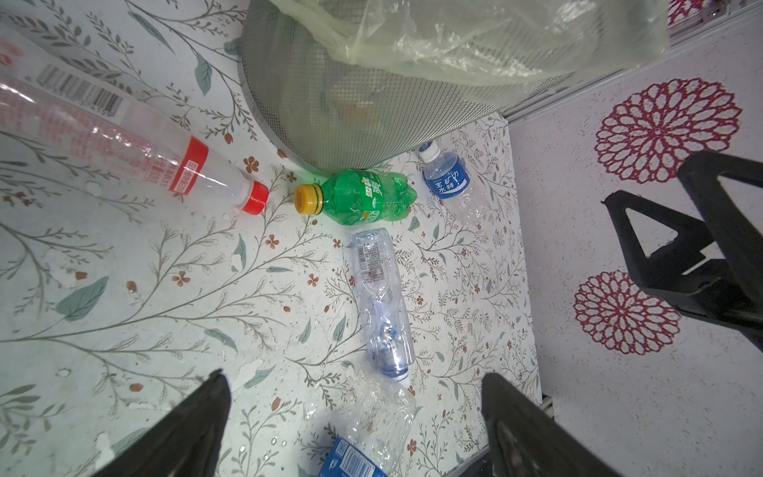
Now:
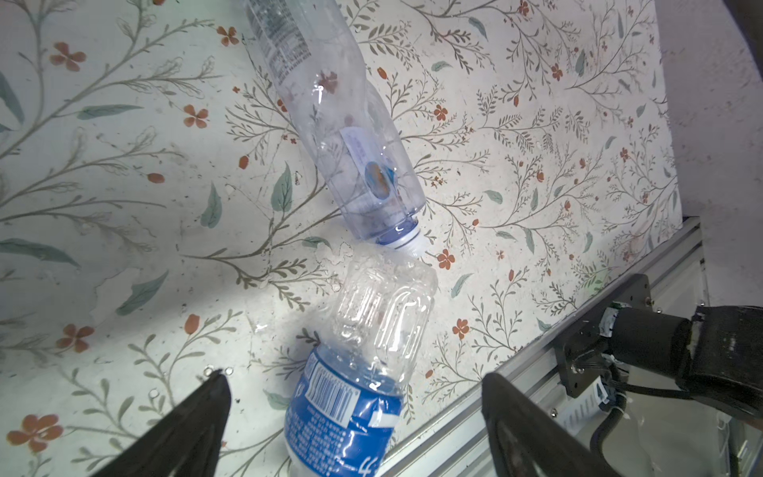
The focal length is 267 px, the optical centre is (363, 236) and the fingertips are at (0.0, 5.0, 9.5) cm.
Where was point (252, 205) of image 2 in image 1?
[324, 334]
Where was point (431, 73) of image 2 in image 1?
[418, 278]
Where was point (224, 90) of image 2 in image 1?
[328, 269]
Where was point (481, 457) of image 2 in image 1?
out of view
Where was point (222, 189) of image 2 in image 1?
[313, 322]
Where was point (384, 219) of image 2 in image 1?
[385, 359]
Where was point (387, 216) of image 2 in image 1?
[387, 358]
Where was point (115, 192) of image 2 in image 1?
[267, 313]
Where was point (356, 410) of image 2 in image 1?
out of view
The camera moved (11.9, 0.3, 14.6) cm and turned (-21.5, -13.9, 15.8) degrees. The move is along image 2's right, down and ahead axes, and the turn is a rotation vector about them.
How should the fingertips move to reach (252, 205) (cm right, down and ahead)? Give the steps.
Match in image 1: (324, 334)
Lens distortion: small
With the camera's turn undone = (324, 334) rotated by (21.5, 13.9, -15.8) degrees = (403, 228)
Parallax in x = 403 − 252 = 151 px
Pixels from centre = 403 − 363 = 40 px
Depth = (focal length × move right − pixels from centre × move ahead) / parallax = (267 × 11.9 − 40 × 14.6) / 151 = (3177.3 − 584) / 151 = 2593.3 / 151 = 17.2 cm
Right of the camera = (x − centre x) × depth / focal length = (252 − 363) × 17.2 / 267 = -7.2 cm
Down from the camera = (y − centre y) × depth / focal length = (205 − 236) × 17.2 / 267 = -2.0 cm
Offset = (right, down, depth) − fingertips = (-7.2, -2.0, 17.2) − (0.0, 5.0, 9.5) = (-7.2, -7.0, 7.7) cm
Between the fingers? no
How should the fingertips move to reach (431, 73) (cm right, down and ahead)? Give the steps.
Match in image 1: (418, 278)
Lens distortion: small, but non-square pixels can throw off triangulation
Depth by eye ≈ 23.0 cm
Right of the camera ≈ 6.0 cm
Down from the camera ≈ -13.2 cm
Offset = (right, down, depth) − fingertips = (6.0, -13.2, 23.0) − (0.0, 5.0, 9.5) = (6.0, -18.2, 13.5) cm
Between the fingers? no
